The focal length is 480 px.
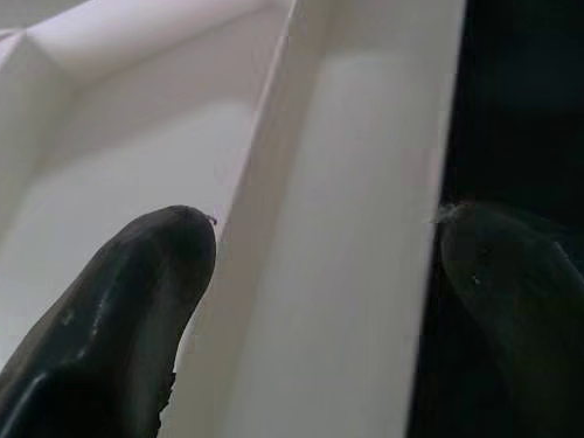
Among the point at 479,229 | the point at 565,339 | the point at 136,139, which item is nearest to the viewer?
the point at 565,339

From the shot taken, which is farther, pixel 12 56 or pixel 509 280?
pixel 12 56

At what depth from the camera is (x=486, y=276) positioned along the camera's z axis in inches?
3.29

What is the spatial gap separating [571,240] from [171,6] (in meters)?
0.186

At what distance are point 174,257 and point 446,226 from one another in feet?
0.180

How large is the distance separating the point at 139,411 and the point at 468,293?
62 mm

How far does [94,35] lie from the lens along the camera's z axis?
20.4cm

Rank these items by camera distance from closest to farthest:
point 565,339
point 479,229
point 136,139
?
point 565,339, point 479,229, point 136,139

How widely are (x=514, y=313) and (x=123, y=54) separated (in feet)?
0.642

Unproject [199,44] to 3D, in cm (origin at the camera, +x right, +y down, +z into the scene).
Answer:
(-4.0, -7.5, 19.8)

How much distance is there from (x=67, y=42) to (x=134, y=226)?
6.51 inches

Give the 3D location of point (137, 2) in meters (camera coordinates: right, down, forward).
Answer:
(-0.068, -0.094, 0.198)

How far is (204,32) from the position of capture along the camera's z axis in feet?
0.653

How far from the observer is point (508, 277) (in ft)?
0.250

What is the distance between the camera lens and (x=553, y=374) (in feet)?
0.219

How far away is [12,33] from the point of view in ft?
0.657

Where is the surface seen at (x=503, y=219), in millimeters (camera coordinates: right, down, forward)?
(36, 0, 80)

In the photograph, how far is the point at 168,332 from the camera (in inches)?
3.01

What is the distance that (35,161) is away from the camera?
0.204 metres

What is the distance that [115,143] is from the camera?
194mm

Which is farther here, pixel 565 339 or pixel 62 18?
pixel 62 18

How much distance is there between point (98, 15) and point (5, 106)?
0.186 ft
